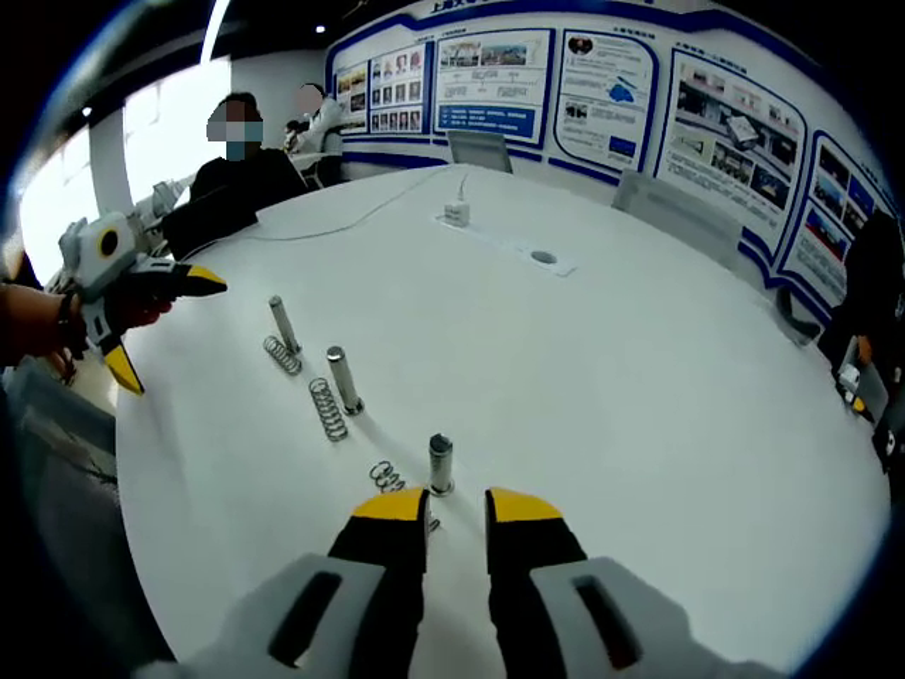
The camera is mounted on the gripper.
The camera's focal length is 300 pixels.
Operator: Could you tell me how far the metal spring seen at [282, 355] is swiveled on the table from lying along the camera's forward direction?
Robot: 58°.
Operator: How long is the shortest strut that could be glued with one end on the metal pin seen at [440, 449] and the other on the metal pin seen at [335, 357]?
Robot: 7.5 cm.
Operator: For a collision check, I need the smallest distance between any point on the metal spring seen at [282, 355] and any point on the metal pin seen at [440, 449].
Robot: 14.7 cm.
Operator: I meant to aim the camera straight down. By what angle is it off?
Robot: 48°.
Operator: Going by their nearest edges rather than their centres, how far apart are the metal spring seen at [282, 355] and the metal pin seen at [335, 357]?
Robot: 6.2 cm.
